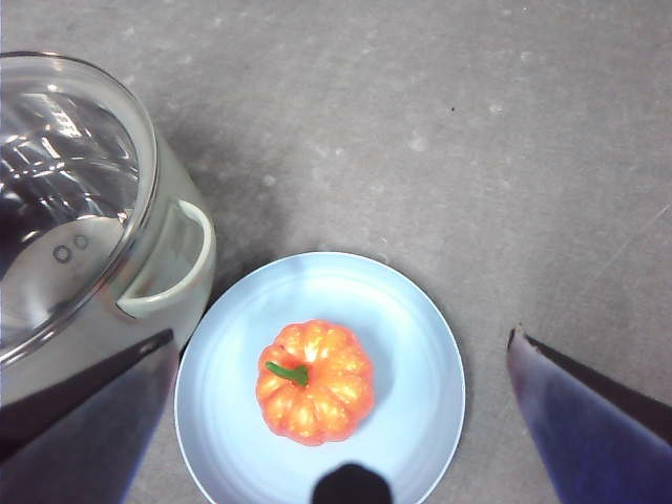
- Find which of the plate near (404, 316) and the point at (617, 111) lies farther from the camera.
- the point at (617, 111)
- Could you tell me how far apart the dark grey table near (441, 126) and the plate near (404, 316) really are in m? Roughly is fine.
- about 0.20 m
- How far is the point at (432, 99) from the point at (269, 47) in m? Roughly is fine.
- about 0.19 m
- Give me the range from the camera to the dark grey table near (441, 126). [m] Roughly is fine.
- about 0.46 m
- which is nearer, the point at (118, 253) or the point at (82, 43)
- the point at (118, 253)
- In terms of depth, which comes first from the camera: the point at (432, 99) or the point at (445, 485)?
- the point at (445, 485)
